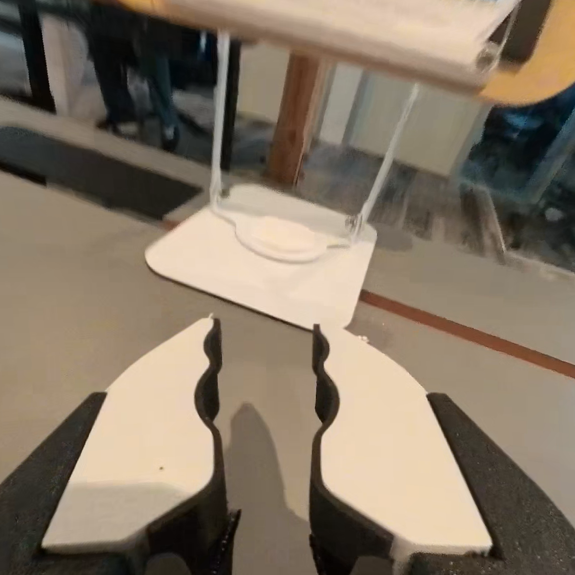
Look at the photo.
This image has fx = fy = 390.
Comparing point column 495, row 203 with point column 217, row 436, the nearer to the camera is point column 217, row 436.
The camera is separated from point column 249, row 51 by 11.9 ft.
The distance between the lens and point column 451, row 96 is 11.1 ft.
